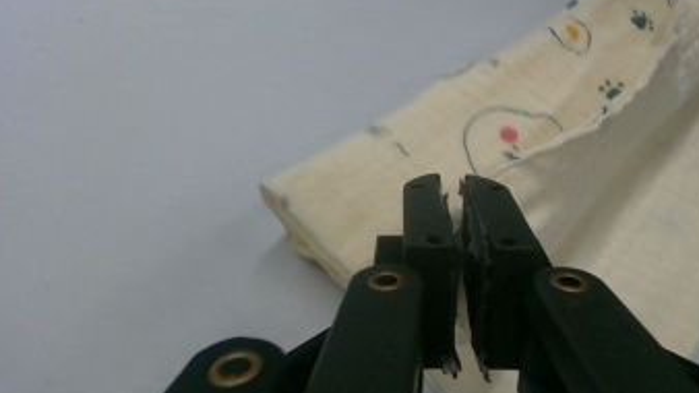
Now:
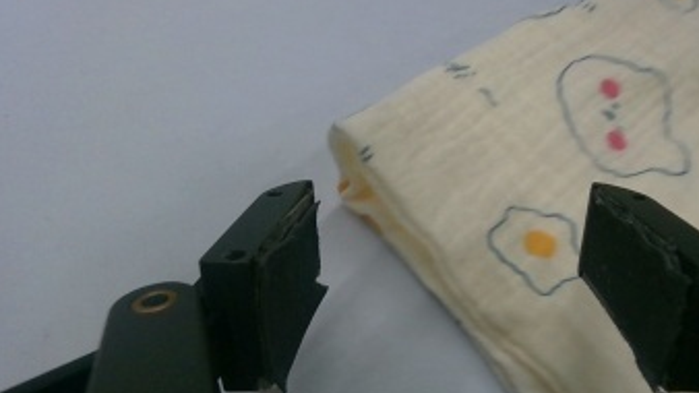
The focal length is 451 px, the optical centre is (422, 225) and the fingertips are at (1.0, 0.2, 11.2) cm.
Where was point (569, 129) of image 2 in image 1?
[471, 169]
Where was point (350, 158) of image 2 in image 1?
[278, 209]
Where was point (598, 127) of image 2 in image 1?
[496, 166]
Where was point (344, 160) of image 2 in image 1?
[277, 212]
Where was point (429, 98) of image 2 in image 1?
[346, 155]
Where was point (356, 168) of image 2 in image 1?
[284, 217]
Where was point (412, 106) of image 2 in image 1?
[329, 162]
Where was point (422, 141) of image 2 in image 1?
[339, 189]
